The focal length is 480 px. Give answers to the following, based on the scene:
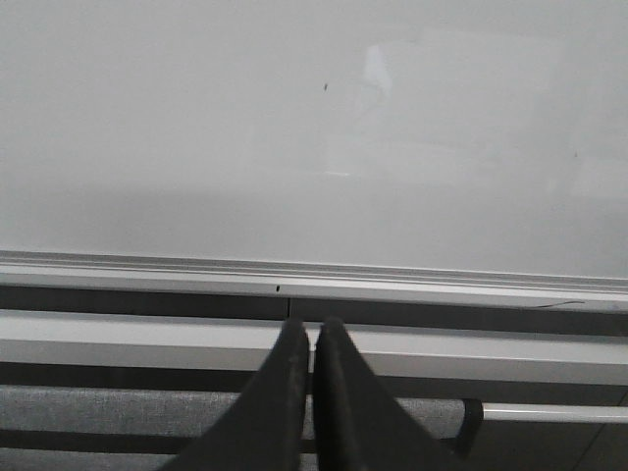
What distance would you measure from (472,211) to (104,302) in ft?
0.731

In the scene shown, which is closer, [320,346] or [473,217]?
[320,346]

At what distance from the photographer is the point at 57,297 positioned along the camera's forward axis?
0.281 metres

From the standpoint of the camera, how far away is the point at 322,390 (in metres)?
0.096

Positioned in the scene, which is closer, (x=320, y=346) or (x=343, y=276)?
(x=320, y=346)

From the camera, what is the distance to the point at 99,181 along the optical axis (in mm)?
271

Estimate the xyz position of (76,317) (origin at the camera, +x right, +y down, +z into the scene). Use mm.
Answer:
(-140, 59, 286)

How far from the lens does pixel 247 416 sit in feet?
0.237

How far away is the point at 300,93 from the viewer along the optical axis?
0.818 ft

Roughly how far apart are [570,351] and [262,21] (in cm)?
25.6

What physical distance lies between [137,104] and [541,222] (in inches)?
9.39

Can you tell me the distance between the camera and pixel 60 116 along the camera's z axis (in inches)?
9.78

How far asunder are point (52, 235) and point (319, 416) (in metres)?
0.252

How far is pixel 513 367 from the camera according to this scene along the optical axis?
29.2cm

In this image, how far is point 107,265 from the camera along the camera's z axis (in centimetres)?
28.0

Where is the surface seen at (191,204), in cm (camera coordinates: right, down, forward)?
(-7.2, -0.7, 28.2)

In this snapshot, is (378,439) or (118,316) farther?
(118,316)
